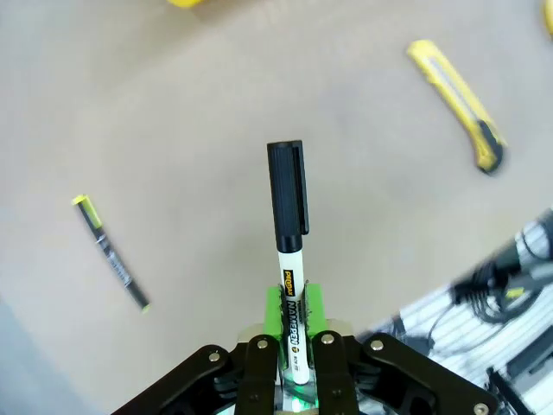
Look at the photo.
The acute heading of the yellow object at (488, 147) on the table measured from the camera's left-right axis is 50 degrees.
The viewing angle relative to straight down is 15 degrees.
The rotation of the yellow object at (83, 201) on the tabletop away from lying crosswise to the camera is 47 degrees.
